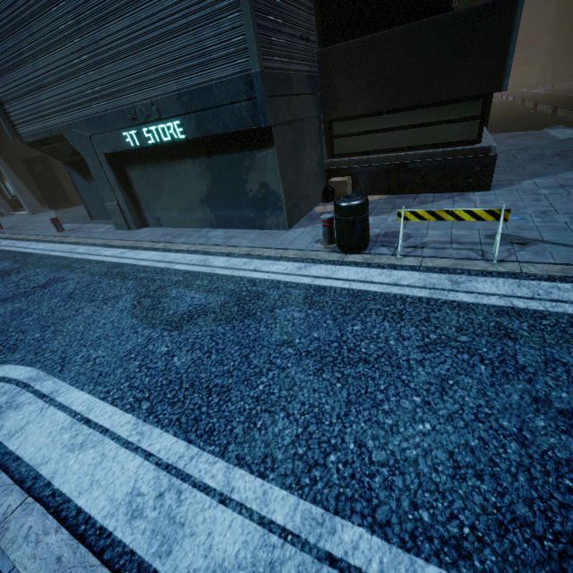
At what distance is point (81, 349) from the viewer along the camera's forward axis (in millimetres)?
3986

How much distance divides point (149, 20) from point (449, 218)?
21.1 ft

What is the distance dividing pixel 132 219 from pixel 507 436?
31.5 ft

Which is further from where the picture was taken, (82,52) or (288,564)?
(82,52)

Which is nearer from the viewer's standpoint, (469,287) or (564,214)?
(469,287)

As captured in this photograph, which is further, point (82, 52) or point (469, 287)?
point (82, 52)

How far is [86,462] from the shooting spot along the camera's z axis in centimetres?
252

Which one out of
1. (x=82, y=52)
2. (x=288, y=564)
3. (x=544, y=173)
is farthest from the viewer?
(x=544, y=173)

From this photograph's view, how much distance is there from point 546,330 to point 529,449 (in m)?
1.50

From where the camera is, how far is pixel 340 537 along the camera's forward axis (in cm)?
181

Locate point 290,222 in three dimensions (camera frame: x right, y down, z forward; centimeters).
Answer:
(9, -150, 671)

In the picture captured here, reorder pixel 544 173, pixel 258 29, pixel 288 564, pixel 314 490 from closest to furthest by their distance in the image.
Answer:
1. pixel 288 564
2. pixel 314 490
3. pixel 258 29
4. pixel 544 173

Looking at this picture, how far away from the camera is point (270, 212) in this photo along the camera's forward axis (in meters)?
6.63

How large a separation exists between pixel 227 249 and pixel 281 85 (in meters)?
3.46

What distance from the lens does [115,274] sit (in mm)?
6145

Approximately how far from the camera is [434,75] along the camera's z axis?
6.21 m

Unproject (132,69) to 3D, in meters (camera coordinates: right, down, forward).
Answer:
(-3.24, -4.56, 6.01)

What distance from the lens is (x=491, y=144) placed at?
6.45 meters

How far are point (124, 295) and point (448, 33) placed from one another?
8.18m

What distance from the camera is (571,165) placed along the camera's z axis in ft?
24.7

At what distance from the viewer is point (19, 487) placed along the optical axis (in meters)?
2.40

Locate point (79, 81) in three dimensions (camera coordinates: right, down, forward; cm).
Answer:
(-491, -487, 679)

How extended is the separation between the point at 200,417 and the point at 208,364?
70 centimetres
